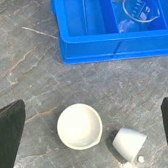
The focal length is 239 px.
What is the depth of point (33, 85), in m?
0.37
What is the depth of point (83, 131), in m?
0.35
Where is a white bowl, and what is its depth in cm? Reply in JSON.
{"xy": [79, 126], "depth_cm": 35.0}
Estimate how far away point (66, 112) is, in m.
0.34
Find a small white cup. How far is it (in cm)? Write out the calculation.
Location: (129, 144)
Opposite edges: (115, 136), (139, 150)
Apparent span = √((139 - 115)² + (150 - 136)²) = 28 px
Actual span ≈ 3.8 cm
Distance = focal length · actual span / apparent span = 239 · 3.8 / 28 = 32.4 cm
